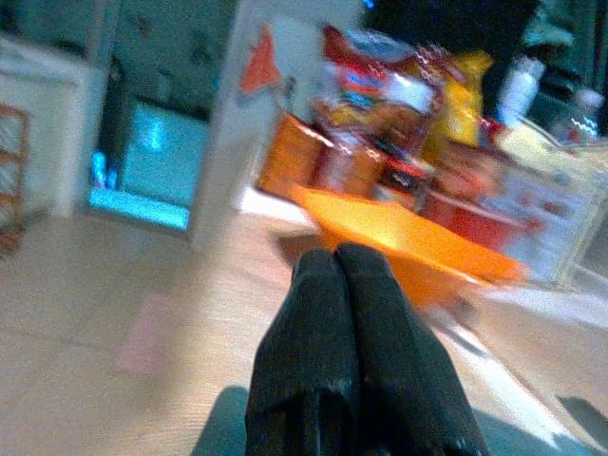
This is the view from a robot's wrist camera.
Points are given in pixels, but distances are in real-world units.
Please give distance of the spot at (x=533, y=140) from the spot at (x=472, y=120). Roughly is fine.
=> 98 mm.
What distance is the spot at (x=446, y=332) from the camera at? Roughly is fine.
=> 303 mm.
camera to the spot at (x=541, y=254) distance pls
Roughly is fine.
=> 545 mm.
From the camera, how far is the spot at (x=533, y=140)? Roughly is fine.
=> 582 mm.
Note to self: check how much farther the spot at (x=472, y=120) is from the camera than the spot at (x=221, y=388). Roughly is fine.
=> 411 mm.
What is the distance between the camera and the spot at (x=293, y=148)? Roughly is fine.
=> 558 mm.
